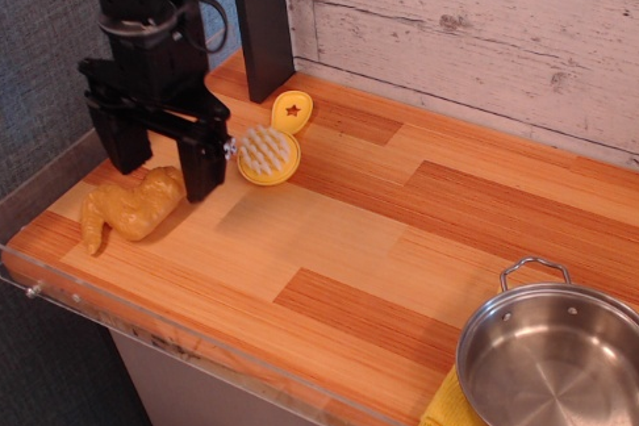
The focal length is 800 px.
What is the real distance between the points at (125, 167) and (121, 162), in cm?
0.6
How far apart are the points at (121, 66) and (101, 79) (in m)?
0.03
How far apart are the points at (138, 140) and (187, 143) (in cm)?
7.0
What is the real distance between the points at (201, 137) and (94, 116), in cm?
7.6
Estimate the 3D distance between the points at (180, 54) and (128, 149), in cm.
8.3
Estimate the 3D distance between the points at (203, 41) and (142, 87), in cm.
4.5
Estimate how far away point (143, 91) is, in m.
0.44
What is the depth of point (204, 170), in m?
0.45
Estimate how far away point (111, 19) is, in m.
0.41
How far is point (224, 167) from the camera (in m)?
0.48
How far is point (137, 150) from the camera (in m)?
0.50
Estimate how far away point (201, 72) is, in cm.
46.0
